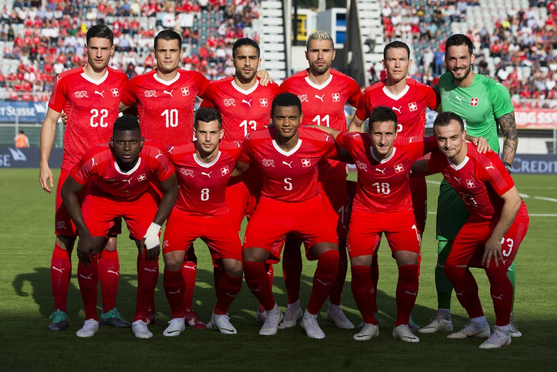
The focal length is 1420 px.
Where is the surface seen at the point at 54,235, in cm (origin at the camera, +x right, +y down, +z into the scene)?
(-363, 80, 2297)

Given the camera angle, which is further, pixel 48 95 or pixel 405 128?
pixel 48 95

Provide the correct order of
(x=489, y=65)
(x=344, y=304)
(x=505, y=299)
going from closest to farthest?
1. (x=505, y=299)
2. (x=344, y=304)
3. (x=489, y=65)

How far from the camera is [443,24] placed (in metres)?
68.7

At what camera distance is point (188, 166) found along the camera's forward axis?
38.4ft

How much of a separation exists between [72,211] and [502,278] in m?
3.43

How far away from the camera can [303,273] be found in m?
17.6

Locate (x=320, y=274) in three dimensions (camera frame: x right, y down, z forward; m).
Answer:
(0.34, 0.73, 11.71)

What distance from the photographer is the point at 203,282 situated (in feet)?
53.1

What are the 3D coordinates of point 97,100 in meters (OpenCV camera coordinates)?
(-1.60, -0.76, 12.60)

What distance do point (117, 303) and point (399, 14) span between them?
5754cm

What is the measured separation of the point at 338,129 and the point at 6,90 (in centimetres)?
4605

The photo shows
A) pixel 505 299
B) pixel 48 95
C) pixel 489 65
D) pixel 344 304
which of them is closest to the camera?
pixel 505 299

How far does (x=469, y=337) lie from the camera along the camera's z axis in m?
11.6

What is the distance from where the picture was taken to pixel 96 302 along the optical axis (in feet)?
38.5

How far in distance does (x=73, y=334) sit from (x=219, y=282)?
138 cm

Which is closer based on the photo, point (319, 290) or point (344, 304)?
point (319, 290)

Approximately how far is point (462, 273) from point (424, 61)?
5361cm

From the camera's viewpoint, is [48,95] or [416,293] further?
[48,95]

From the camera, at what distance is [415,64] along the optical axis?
6519cm

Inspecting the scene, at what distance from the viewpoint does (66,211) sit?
11961mm

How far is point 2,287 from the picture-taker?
14.9 metres

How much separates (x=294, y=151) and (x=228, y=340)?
5.46ft
